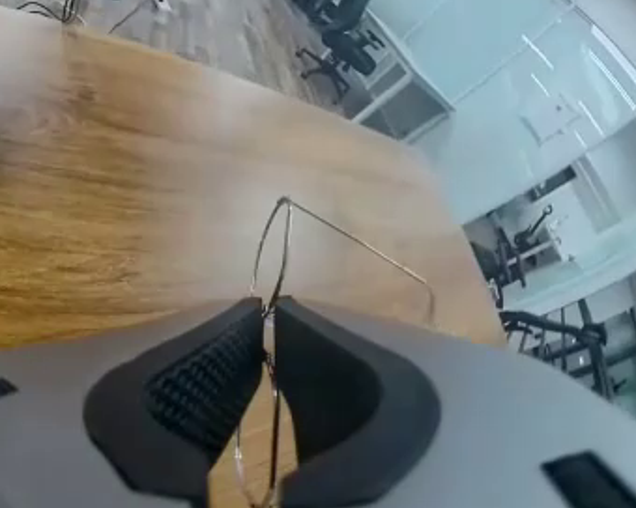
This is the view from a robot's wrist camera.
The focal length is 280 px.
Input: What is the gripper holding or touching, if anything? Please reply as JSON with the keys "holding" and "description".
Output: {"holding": true, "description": "a thin, shiny metal wire-like object with curved loops, possibly a pair of wire-framed glasses"}
Input: Between the wooden table at (19, 88) and the surface at (251, 260), how far is it? Round it.
Output: 0.3 metres
Input: Range to the surface at (139, 279)? Round it.
Output: 0.2 metres
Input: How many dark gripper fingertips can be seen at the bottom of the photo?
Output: There are two dark fingertips.
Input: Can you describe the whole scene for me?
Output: A gripper with dark fingertips and grey sides is pinching a thin, wiry metal object above a wood-grain tabletop. Behind it is what looks like an office, with a wood-look floor, dark chairs and glass partitions. The view is tilted, so the room appears at an angle.
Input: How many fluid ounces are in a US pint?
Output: 16 US fluid ounces
Input: is the surface at (251, 260) behind the surface at (520, 83) depth-wise
Output: no
